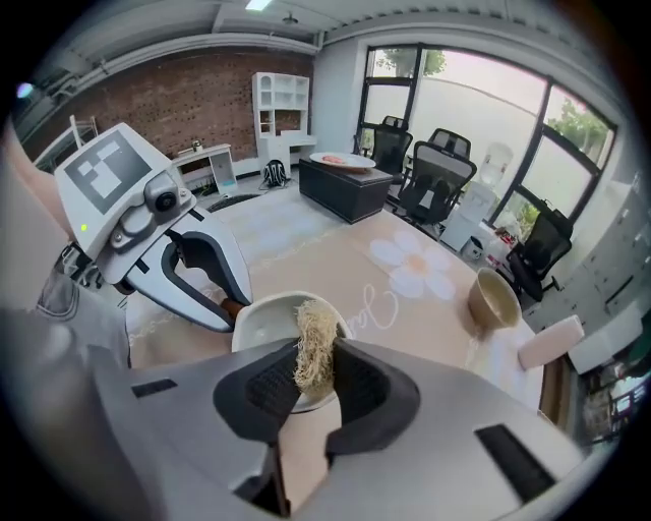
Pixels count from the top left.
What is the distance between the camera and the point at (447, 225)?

153.9 centimetres

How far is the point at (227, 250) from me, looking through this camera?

13.1 centimetres

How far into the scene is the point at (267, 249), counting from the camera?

25.9 centimetres

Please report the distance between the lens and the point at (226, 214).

33.0 centimetres

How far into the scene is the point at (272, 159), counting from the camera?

224.9 centimetres

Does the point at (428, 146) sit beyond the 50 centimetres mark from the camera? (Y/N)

Y

